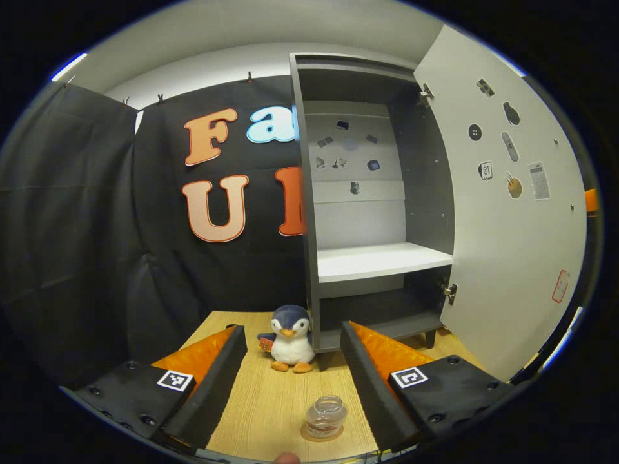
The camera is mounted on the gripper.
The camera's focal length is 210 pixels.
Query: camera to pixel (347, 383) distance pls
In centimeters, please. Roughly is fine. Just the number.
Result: 41
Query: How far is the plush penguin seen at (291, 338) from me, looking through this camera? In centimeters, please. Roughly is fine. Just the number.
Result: 48
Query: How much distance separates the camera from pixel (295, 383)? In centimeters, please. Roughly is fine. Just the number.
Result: 42
